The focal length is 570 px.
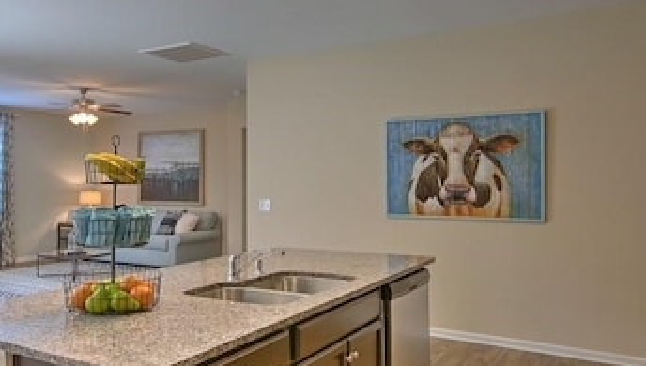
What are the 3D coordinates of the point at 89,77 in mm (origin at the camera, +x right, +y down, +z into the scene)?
(-2834, -1271, 6547)

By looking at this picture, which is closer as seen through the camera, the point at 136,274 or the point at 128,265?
the point at 136,274

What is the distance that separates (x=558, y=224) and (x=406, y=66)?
5.87 feet

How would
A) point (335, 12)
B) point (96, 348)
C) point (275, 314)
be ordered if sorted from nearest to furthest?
point (96, 348)
point (275, 314)
point (335, 12)

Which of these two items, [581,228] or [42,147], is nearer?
[581,228]

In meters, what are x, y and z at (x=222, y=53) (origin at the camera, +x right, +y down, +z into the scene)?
(-1.01, -1.28, 5.49)

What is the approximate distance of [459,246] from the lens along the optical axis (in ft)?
16.2

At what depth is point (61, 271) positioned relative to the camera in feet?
26.8

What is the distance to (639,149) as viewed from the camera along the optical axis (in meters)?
4.34

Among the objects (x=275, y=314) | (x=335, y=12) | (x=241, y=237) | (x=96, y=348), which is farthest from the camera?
(x=241, y=237)

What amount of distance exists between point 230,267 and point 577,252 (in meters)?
2.80

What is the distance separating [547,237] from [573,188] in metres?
0.42

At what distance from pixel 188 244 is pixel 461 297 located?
4857 mm

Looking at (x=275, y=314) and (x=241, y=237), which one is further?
(x=241, y=237)

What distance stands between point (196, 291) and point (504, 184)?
3003mm

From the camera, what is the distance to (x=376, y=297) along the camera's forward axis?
2.94 m

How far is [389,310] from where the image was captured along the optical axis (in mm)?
3023

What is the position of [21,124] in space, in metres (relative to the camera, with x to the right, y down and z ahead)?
(-5.09, -0.98, 9.02)

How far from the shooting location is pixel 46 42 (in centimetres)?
485

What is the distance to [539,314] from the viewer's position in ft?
15.3

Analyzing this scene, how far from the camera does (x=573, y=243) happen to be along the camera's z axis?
455 cm

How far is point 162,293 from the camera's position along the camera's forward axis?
8.11 ft

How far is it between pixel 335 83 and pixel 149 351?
413cm
